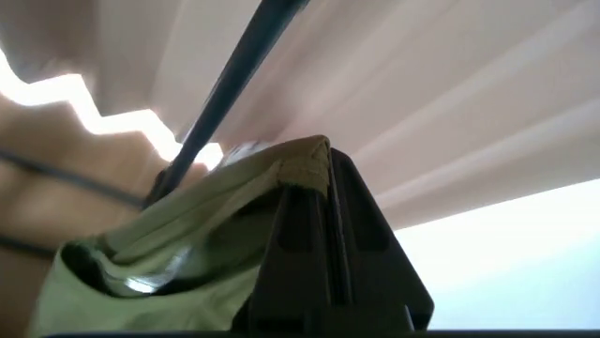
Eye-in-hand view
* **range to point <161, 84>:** 0.59 m
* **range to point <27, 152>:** 0.66 m
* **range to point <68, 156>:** 0.71 m
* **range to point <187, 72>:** 0.56 m
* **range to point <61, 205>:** 0.69 m
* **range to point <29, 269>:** 0.63 m
